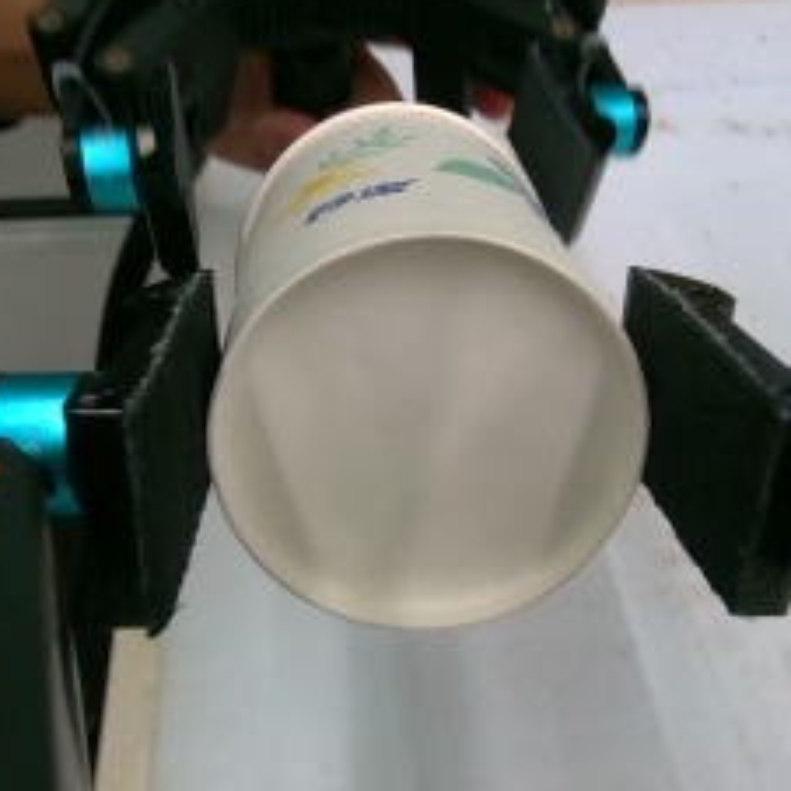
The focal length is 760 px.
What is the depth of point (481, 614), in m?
0.10
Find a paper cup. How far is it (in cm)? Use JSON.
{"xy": [428, 414], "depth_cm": 8.8}
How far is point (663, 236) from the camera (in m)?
0.33
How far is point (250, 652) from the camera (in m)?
0.20
